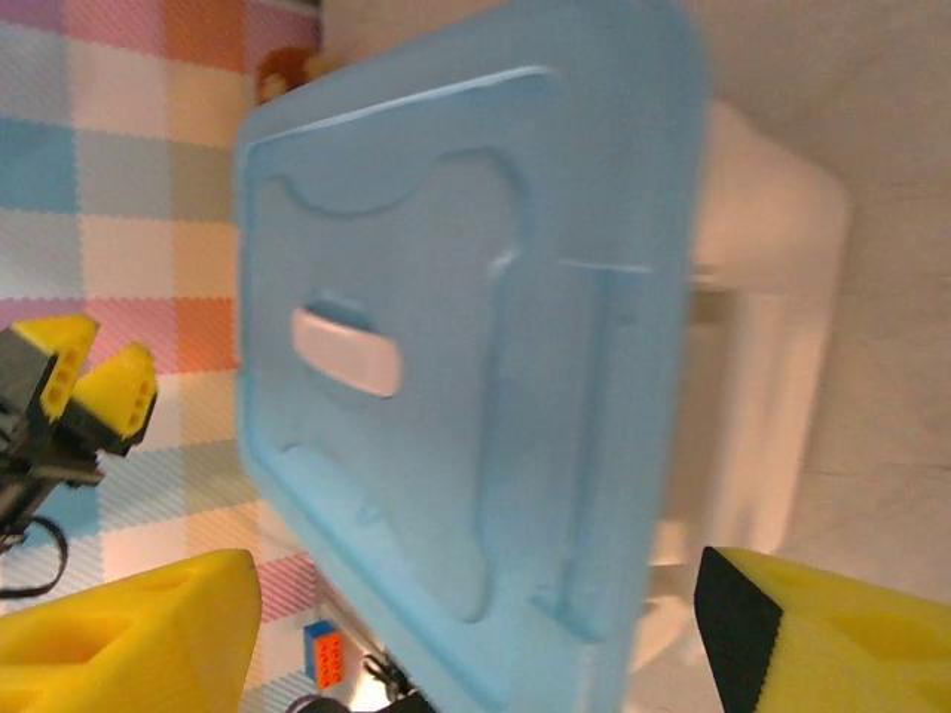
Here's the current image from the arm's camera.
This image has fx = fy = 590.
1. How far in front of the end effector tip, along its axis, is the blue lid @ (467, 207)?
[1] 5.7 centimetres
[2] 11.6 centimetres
2
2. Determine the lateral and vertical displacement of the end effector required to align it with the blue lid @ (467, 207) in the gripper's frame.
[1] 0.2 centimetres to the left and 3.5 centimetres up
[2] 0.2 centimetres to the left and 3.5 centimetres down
1
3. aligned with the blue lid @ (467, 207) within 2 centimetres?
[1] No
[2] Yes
1
